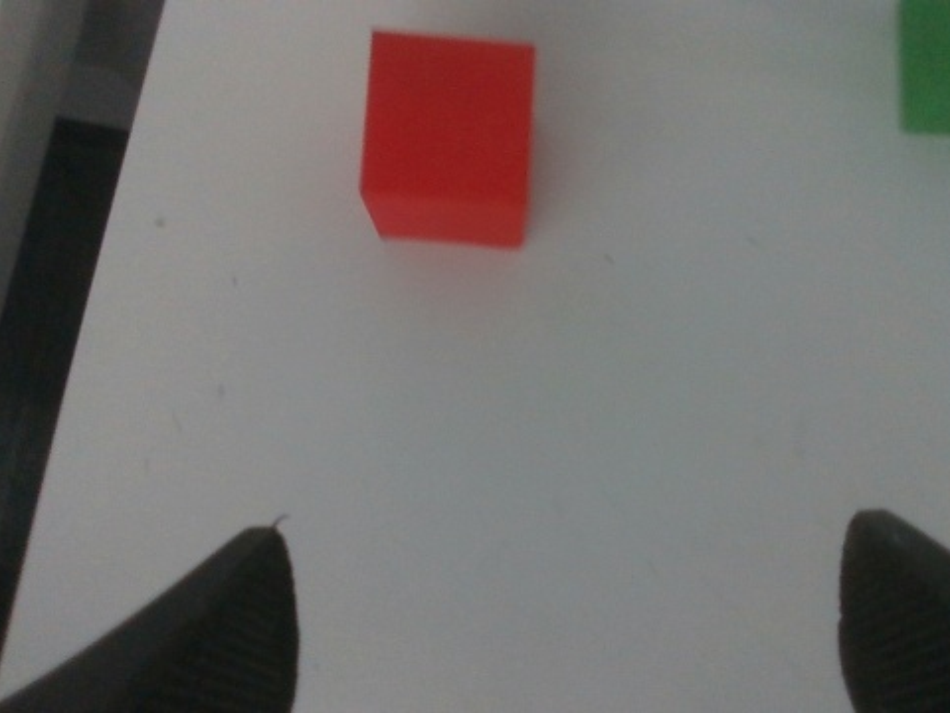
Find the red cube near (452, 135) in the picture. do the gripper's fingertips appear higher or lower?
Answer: lower
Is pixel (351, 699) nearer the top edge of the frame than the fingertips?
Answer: no
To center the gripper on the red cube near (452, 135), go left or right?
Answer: left
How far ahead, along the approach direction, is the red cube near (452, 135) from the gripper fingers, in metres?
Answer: 0.179
